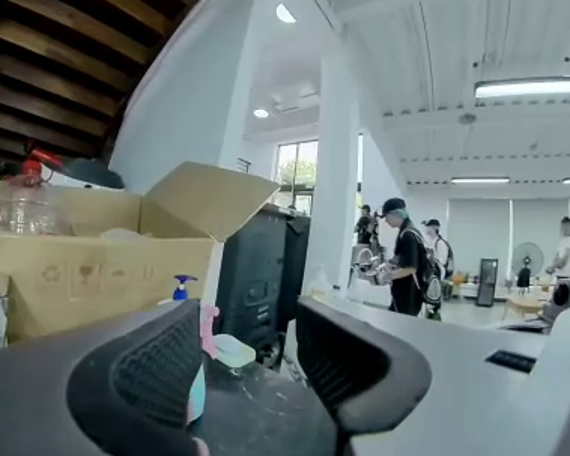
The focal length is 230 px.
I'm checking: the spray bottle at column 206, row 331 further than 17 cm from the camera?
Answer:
yes
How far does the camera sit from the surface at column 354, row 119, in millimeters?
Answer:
approximately 1483 mm
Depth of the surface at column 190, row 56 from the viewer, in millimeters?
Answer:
approximately 1101 mm
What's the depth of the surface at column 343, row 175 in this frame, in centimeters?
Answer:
approximately 144.0 cm
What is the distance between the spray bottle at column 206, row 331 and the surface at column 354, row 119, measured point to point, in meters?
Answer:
approximately 1.603 m
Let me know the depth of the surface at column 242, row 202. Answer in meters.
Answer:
approximately 0.633 m
